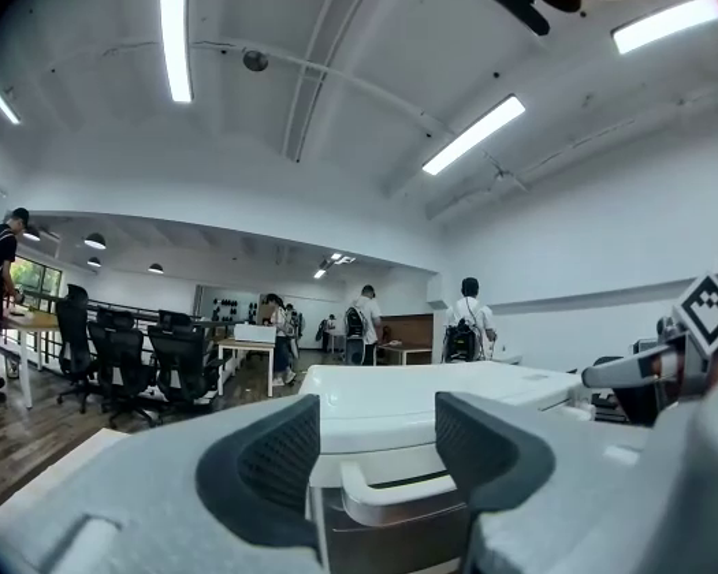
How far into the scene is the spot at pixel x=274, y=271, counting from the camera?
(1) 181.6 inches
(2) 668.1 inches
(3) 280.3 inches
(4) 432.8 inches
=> 1
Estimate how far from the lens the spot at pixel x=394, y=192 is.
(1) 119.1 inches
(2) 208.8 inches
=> 1
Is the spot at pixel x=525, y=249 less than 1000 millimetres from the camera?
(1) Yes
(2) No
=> 2
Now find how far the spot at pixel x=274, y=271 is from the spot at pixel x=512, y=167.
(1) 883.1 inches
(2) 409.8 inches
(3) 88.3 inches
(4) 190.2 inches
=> 4
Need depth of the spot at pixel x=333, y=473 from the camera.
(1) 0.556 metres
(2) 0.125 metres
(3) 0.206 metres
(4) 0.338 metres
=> 2
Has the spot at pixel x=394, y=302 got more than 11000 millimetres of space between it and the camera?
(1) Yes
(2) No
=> 2
